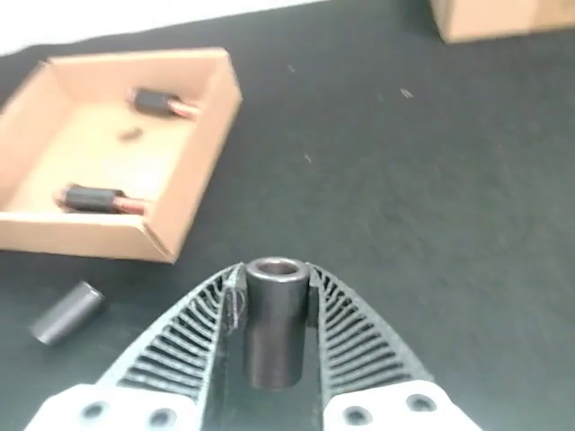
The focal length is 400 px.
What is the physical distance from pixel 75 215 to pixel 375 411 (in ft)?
0.65

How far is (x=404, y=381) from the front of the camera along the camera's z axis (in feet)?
0.28

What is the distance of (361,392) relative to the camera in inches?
3.10

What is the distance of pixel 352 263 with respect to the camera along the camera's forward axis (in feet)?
0.73

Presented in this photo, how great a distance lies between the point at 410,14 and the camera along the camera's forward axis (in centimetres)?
35.9

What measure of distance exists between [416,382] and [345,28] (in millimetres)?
348

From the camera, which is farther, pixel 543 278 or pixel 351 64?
pixel 351 64

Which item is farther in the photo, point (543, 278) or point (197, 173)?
point (197, 173)

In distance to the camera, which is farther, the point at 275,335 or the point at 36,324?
the point at 36,324

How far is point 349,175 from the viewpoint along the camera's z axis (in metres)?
0.26

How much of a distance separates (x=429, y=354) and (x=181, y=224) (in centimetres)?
15.3

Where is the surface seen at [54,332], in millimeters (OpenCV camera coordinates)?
(-127, 61, 213)

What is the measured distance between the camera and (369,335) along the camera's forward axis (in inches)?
3.89

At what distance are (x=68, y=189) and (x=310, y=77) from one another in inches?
7.75

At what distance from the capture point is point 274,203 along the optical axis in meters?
0.26

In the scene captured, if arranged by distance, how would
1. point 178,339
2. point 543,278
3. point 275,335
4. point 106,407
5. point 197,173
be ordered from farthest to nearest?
point 197,173 > point 543,278 > point 275,335 > point 178,339 > point 106,407

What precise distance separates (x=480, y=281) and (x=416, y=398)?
143mm

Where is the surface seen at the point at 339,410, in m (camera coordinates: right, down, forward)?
(0.008, 0.036, 0.074)

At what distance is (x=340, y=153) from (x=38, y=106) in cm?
24.2

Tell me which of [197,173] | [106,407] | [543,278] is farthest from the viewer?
[197,173]

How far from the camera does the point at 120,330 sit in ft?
0.72

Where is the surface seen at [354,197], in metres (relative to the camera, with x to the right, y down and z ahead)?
(0.035, -0.011, 0.249)

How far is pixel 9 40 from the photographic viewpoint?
43.4 cm
